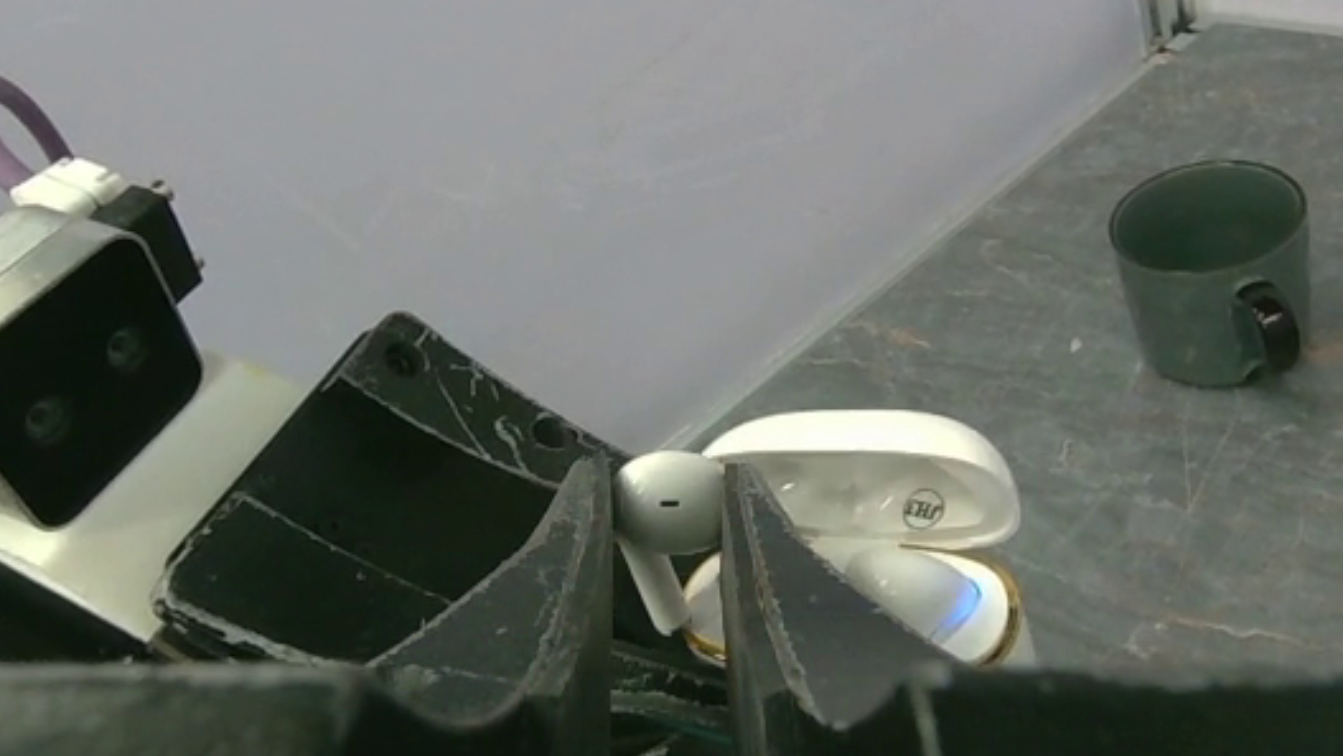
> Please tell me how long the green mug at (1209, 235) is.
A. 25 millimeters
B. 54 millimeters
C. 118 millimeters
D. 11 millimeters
C
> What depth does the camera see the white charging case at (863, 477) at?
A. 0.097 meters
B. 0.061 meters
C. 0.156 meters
C
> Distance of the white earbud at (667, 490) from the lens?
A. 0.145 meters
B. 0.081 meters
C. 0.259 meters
A
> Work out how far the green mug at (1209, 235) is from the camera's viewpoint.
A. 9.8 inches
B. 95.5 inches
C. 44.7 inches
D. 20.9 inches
D
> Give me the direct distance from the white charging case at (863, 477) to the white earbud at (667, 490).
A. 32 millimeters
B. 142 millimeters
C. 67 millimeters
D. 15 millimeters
A
